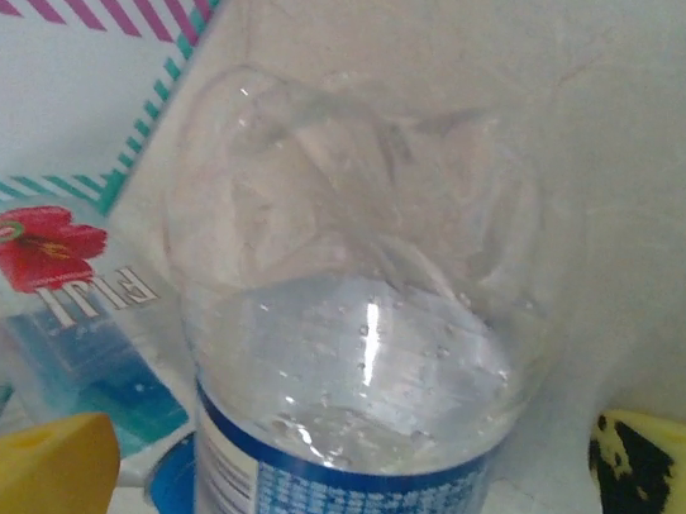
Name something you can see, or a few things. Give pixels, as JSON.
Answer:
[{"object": "clear bottle", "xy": [363, 325]}]

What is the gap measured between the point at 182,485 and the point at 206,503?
0.056m

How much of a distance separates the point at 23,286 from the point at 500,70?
0.162 metres

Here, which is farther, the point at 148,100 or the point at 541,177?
the point at 148,100

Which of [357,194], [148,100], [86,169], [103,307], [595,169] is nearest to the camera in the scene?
[595,169]

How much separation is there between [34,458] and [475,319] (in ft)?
0.252

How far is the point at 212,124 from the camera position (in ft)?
0.523

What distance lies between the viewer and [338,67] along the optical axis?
11.7 centimetres

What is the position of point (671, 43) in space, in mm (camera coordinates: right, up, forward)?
(49, 32, 73)

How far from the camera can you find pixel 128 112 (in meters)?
0.202

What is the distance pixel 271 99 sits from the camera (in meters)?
0.137

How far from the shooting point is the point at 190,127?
16.9cm

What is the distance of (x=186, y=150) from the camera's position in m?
0.173

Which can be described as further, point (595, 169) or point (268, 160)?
point (268, 160)

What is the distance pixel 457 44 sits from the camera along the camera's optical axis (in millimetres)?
96

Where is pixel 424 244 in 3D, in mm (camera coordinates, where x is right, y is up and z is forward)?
(18, 3, 109)

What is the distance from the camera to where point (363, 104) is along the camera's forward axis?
0.114 meters
